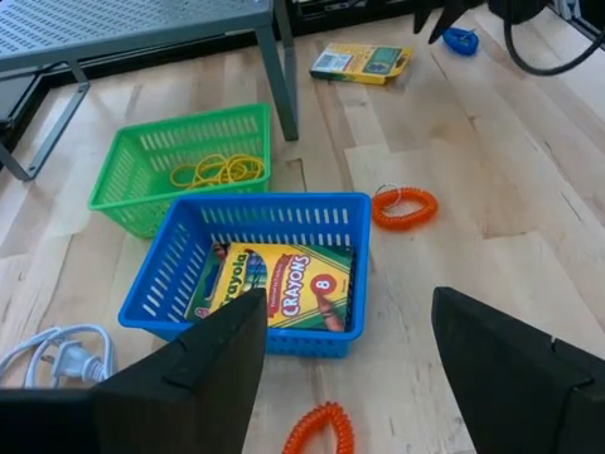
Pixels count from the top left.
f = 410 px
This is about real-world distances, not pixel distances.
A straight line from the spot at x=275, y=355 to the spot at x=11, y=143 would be 46.5 centimetres long.
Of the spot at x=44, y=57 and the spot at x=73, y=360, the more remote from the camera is the spot at x=44, y=57.
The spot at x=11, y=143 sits 52.1 centimetres from the camera.
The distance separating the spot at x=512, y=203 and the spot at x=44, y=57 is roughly 42.3 centimetres.
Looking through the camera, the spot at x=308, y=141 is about 43.4 centimetres away.
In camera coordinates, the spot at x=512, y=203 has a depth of 33.4 centimetres.
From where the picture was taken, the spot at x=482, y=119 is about 41.3 centimetres away.
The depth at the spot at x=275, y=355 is 28.1 centimetres.
